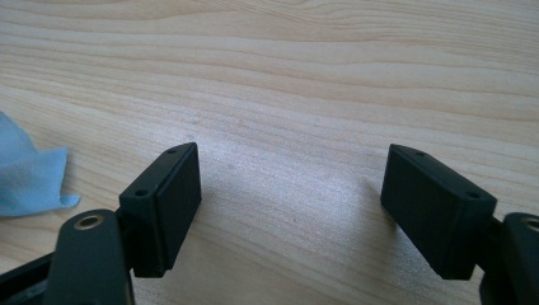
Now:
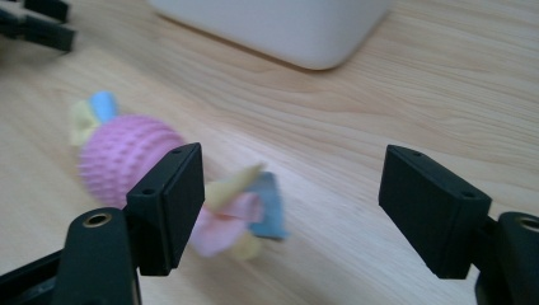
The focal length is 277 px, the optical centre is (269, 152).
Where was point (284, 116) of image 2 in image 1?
[85, 37]
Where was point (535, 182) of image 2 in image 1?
[409, 53]
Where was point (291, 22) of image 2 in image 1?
out of view
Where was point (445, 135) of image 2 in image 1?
[305, 20]
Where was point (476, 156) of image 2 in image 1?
[342, 38]
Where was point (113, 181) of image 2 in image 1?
out of view
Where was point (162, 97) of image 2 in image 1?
out of view
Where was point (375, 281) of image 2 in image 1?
[214, 230]
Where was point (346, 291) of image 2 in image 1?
hidden
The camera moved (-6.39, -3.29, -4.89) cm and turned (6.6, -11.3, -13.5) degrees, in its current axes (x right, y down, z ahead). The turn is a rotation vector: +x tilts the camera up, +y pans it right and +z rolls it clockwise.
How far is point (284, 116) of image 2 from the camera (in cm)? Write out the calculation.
Same point in image 1: (85, 37)
Lens distortion: small
Without the rotation = (85, 37) rotated by (-6.6, 11.3, 13.5) degrees = (184, 53)
Shift in x = 184 - 284 = -100 px
Pixels from centre = 184 - 269 = -85 px
Depth = (focal length · move right - pixels from centre · move ahead) / shift = (277 · (-6.39) - (-85) · (-4.89)) / (-100) = (-1770.03 - 415.65) / (-100) = -2185.68 / (-100) = 21.9 cm
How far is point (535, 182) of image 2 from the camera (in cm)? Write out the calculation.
Same point in image 1: (409, 53)
Lens distortion: small
Without the rotation = (409, 53) rotated by (-6.6, 11.3, 13.5) degrees = (499, 122)
Shift in y = 122 - 182 = -60 px
Pixels from centre = 122 - 152 = -30 px
Depth = (focal length · move down - pixels from centre · move ahead) / shift = (277 · (-3.29) - (-30) · (-4.89)) / (-60) = (-911.33 - 146.7) / (-60) = -1058.03 / (-60) = 17.6 cm
